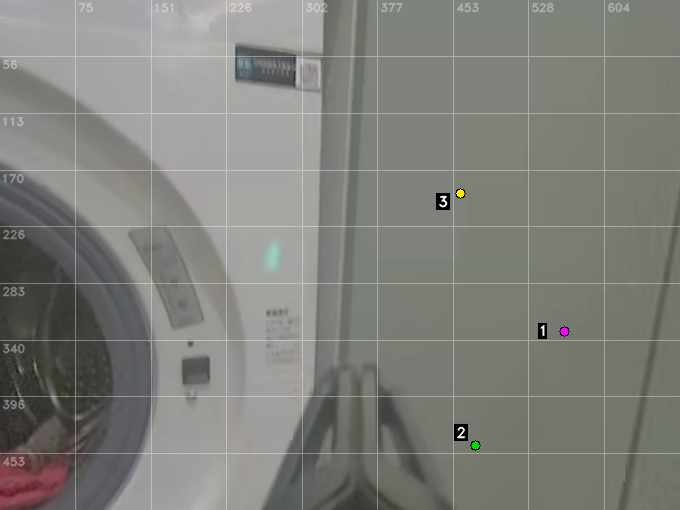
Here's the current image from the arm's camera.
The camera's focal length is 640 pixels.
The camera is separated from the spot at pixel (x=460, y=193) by 58.5cm.
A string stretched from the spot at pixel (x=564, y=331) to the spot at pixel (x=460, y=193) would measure 20.8cm.
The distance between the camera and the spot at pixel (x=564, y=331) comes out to 67.1cm.
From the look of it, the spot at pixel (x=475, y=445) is 64.4cm from the camera.
